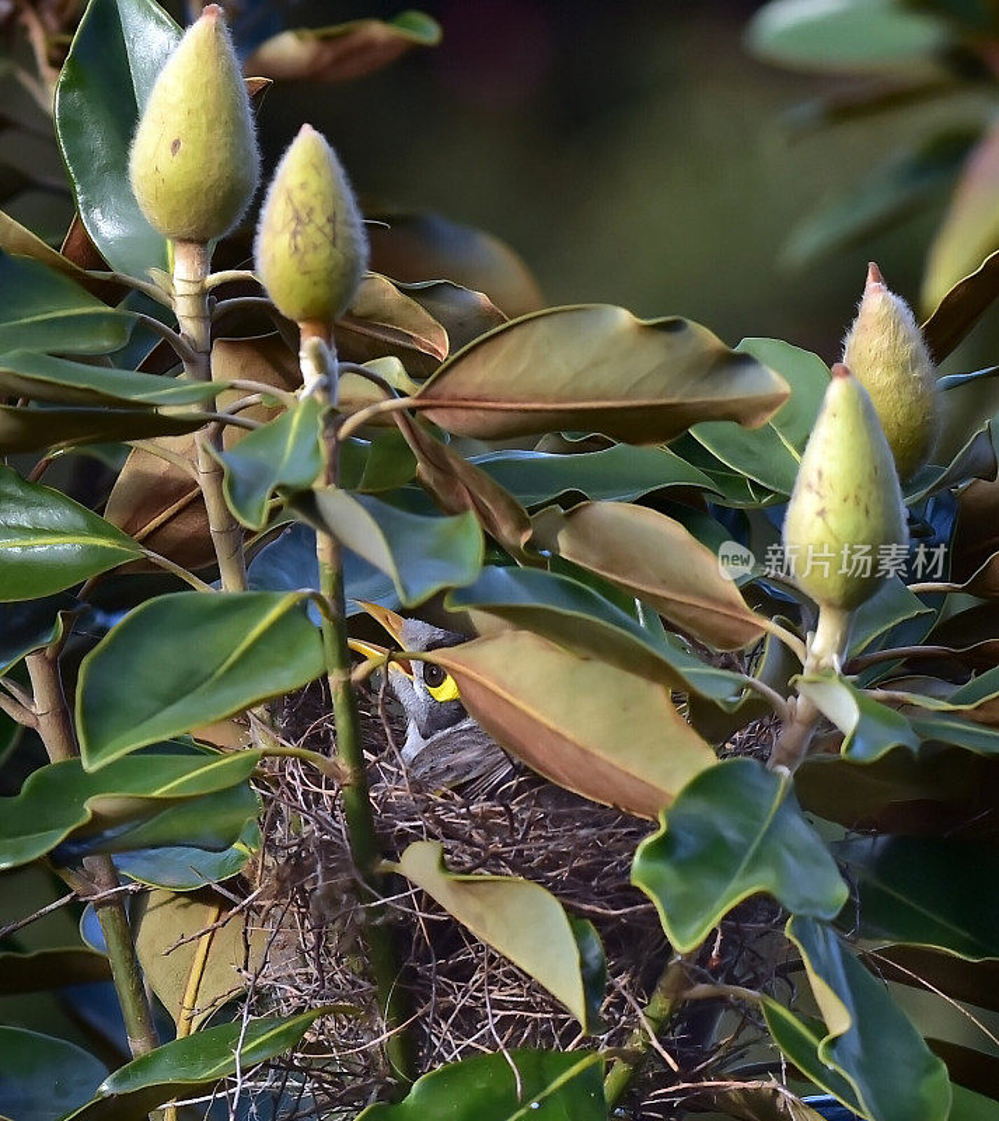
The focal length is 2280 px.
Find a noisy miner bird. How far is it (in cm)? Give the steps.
Position in the image: (436, 712)
Opposite edges: (376, 604), (478, 795)
Apparent span = sqrt((478 - 376)^2 + (795 - 604)^2) = 217 px
Actual span ≈ 8.5 cm
Distance = focal length * actual span / apparent span = 2280 * 8.5 / 217 = 89.3 cm
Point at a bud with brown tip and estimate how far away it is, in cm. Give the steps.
Position in the image: (845, 502)
Opposite edges: (837, 608), (848, 370)
Apparent span = sqrt((848 - 837)^2 + (608 - 370)^2) = 238 px
Actual span ≈ 6.9 cm
Distance = focal length * actual span / apparent span = 2280 * 6.9 / 238 = 66.1 cm
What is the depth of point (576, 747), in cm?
67.7
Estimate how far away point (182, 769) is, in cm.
69.2
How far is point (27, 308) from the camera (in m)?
0.76
